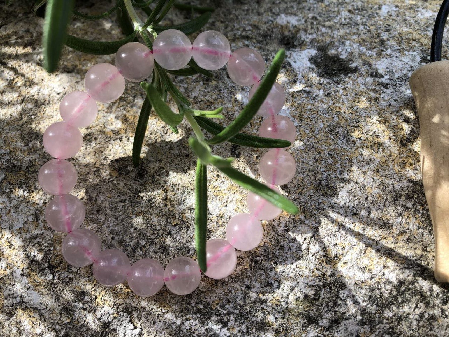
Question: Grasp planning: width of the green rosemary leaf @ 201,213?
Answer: 0.1 inches

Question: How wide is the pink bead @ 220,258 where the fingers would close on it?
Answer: 0.4 inches

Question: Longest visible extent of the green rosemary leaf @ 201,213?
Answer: 1.1 inches

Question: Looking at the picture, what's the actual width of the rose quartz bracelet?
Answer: 2.5 inches

